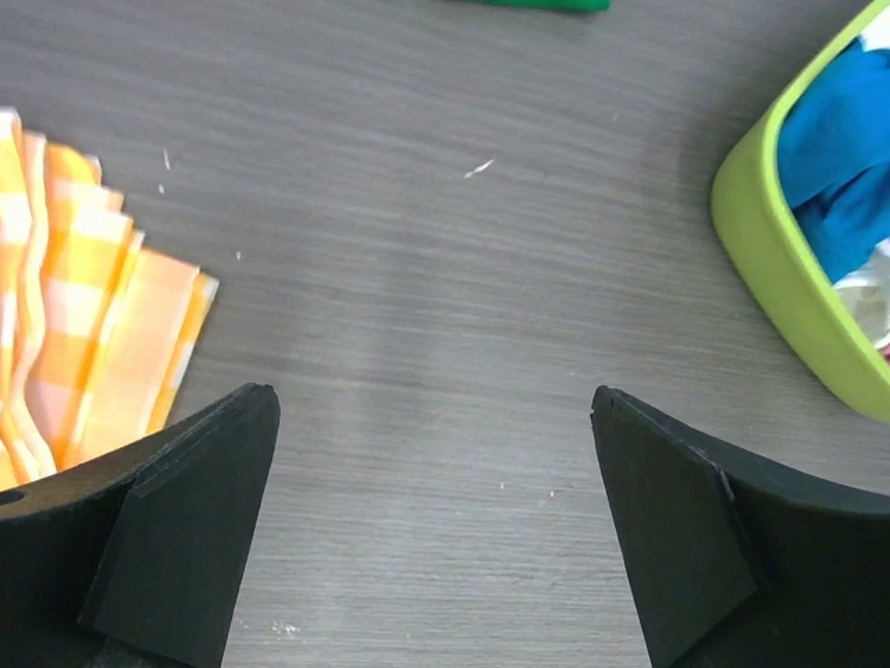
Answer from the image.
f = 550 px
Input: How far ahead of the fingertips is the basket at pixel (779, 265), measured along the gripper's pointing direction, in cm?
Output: 16.7
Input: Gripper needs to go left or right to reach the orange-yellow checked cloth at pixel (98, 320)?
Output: left
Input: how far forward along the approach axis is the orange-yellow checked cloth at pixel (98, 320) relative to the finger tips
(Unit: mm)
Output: 106
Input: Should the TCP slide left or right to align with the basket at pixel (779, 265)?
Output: right
